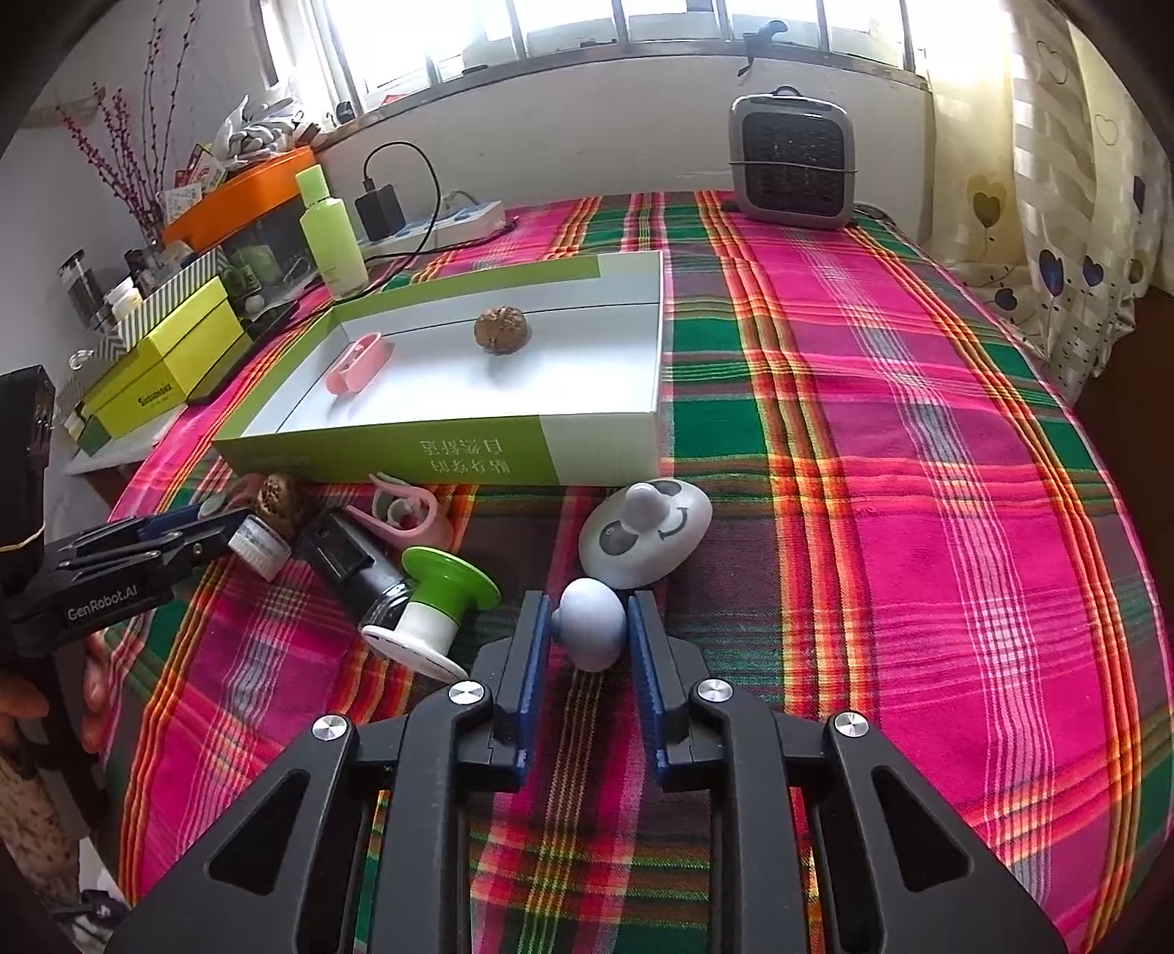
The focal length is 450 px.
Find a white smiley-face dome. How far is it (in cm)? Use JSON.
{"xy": [646, 531], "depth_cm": 12.8}
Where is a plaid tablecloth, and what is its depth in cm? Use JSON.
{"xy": [917, 439], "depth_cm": 15.5}
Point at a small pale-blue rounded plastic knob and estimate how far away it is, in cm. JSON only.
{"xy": [591, 623], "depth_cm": 11.4}
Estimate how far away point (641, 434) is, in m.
0.145
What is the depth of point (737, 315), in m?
0.235
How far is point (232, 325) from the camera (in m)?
0.429
